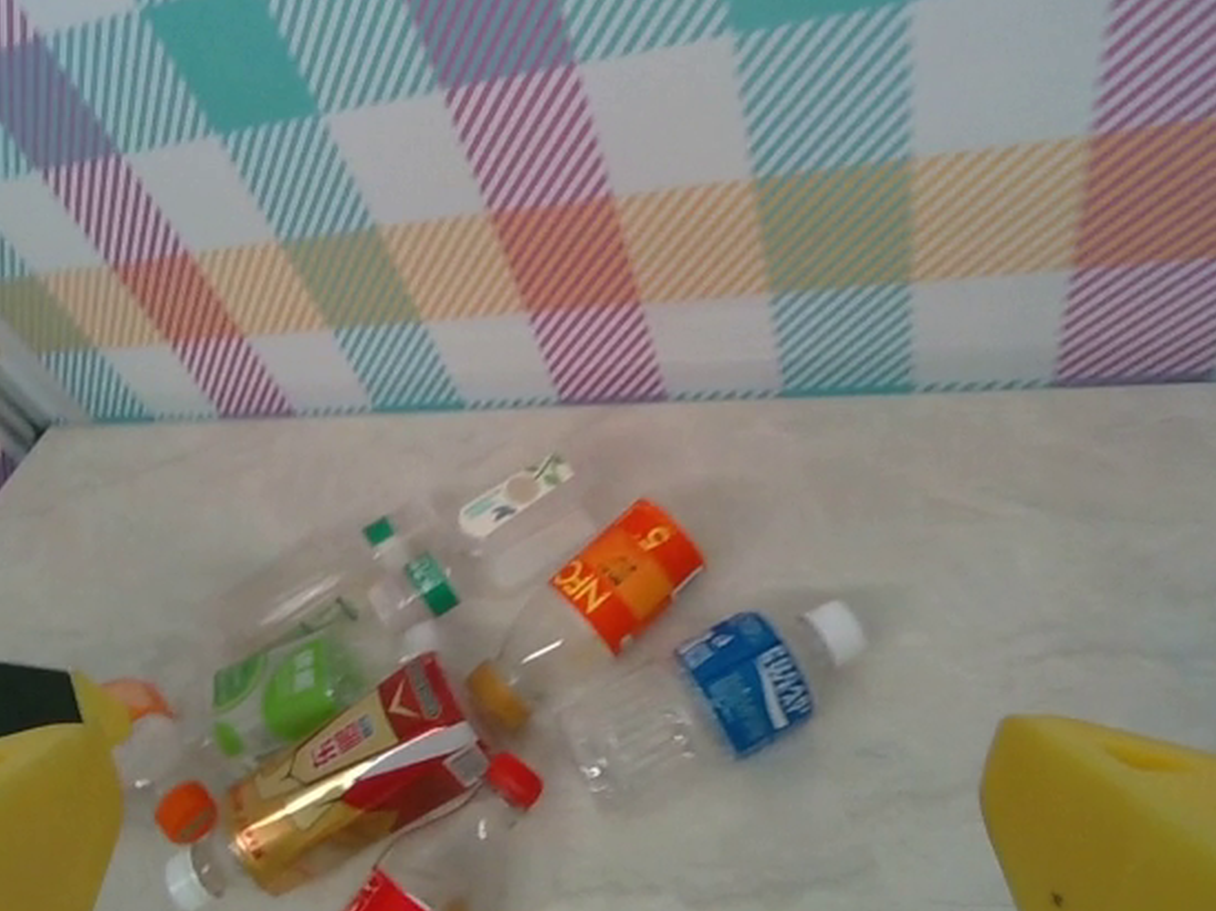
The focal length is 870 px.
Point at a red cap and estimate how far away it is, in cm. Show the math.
Pixel: (511, 777)
Opposite edges: (492, 759), (535, 801)
Size in pixels = √((535 - 492)² + (801 - 759)²) = 60 px
Actual size ≈ 3.0 cm
Distance = focal length · actual size / size in pixels = 870 · 3.0 / 60 = 43.5 cm
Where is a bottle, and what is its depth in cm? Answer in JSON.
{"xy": [423, 909], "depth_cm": 39.1}
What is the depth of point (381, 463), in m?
0.70
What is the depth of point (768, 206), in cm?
53.0
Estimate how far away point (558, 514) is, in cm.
54.7
